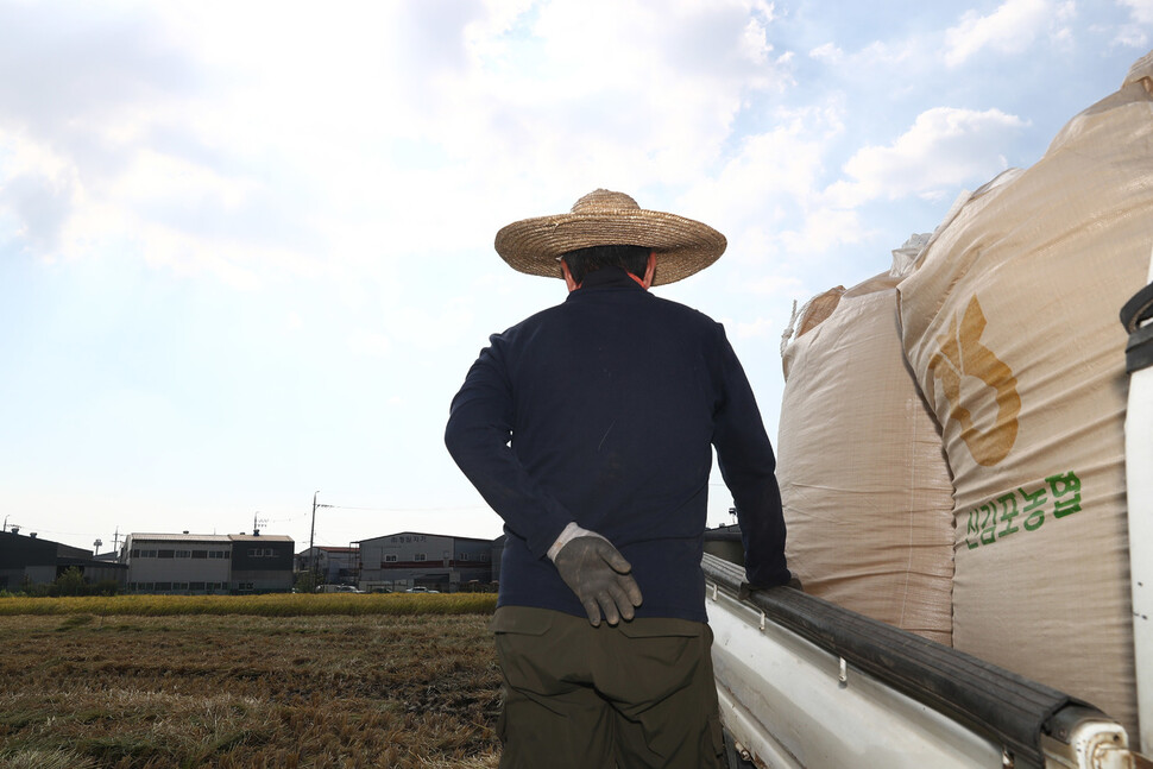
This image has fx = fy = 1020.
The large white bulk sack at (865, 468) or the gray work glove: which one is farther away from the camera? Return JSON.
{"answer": "large white bulk sack"}

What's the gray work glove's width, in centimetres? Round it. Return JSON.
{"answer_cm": 10}

